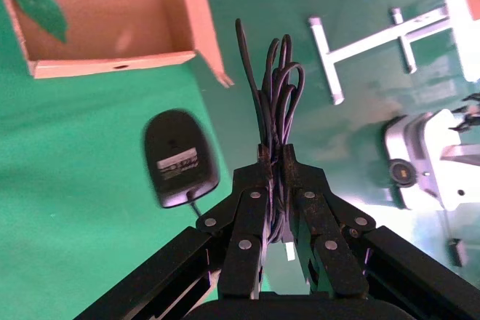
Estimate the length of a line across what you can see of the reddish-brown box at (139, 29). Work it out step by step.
True size ~ 22.1 cm
Edge pixels: (13, 29), (214, 29)
Apparent size = 214 - 13 = 201 px
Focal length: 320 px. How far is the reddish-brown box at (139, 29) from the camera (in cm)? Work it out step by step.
Depth = focal length * true size / apparent size = 320 * 22.1 / 201 = 35.2 cm
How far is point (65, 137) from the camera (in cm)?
33.8
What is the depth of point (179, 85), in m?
0.417
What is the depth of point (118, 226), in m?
0.360
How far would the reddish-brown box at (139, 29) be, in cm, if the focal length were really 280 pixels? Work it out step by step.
Depth = focal length * true size / apparent size = 280 * 22.1 / 201 = 30.8 cm
